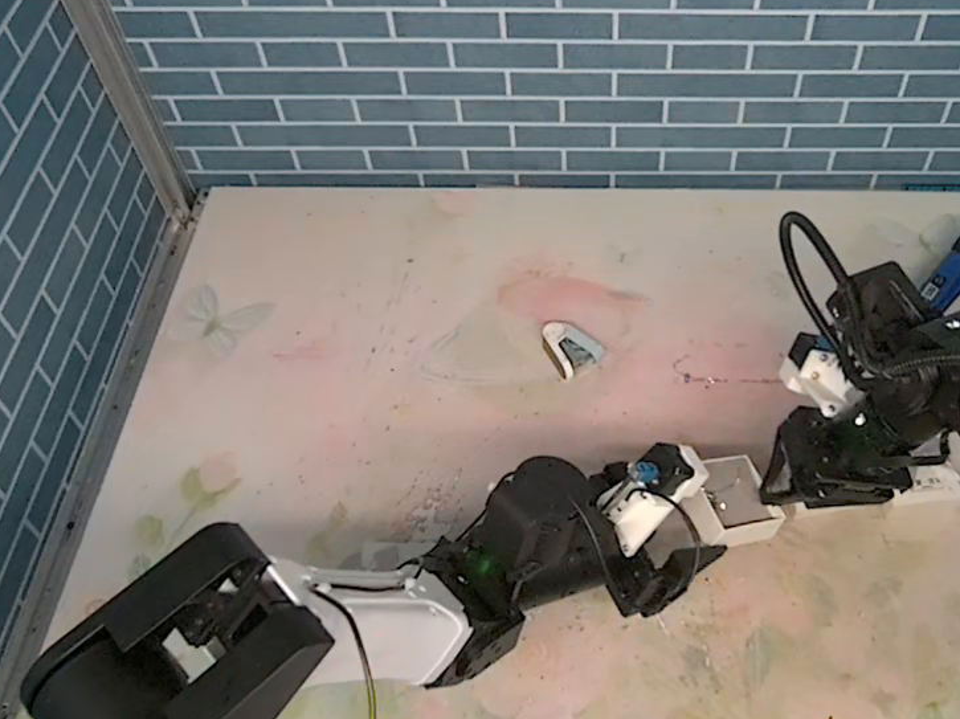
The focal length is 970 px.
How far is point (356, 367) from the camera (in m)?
1.069
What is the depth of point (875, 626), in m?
0.892
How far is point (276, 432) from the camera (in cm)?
102.3
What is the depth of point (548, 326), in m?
1.073
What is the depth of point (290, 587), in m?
0.510
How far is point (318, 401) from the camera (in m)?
1.048
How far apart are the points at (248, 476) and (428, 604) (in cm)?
43.7
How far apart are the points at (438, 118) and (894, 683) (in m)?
0.789
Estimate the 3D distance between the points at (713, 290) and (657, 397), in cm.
17.8
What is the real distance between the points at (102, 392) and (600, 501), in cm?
64.0
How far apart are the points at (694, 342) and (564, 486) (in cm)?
42.3
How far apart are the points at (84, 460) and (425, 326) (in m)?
0.388
